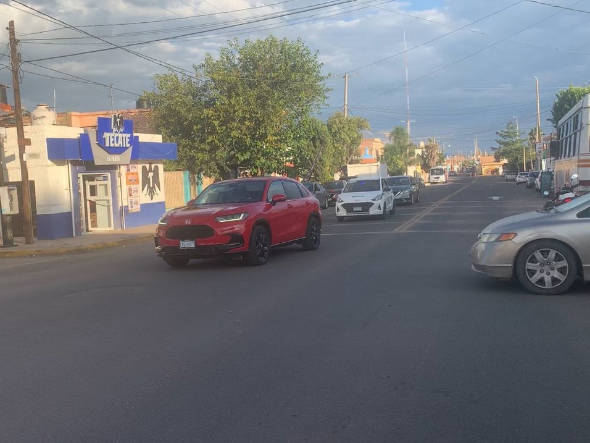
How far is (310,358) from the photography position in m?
5.92

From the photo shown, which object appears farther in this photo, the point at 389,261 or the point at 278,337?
the point at 389,261

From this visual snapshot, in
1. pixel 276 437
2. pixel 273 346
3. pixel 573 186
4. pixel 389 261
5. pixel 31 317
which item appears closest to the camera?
pixel 276 437

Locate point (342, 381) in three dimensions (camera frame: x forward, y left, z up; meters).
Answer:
(5.27, -0.37, -1.25)

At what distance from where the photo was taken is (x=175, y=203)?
3054 centimetres

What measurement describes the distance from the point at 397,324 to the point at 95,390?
3.26 m

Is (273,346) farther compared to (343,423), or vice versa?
(273,346)

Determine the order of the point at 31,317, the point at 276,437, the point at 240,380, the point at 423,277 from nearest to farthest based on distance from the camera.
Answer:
the point at 276,437 < the point at 240,380 < the point at 31,317 < the point at 423,277

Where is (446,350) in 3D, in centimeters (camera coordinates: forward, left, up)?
(605, -135, -115)

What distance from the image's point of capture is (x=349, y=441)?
4.16 metres

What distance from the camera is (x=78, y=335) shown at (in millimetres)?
7092

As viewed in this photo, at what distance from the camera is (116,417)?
4.60 m

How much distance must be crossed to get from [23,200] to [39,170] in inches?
68.5

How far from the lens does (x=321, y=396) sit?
494cm

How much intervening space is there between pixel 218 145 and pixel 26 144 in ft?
39.6

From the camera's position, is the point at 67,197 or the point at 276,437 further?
the point at 67,197

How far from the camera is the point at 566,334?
6478mm

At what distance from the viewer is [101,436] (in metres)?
4.29

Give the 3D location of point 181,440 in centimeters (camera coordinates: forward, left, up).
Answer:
(418, 71, -137)

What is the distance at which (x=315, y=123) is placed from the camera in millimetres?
41387

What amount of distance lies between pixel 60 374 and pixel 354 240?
37.5ft

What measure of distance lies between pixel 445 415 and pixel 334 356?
156 cm

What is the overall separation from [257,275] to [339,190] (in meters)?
27.2
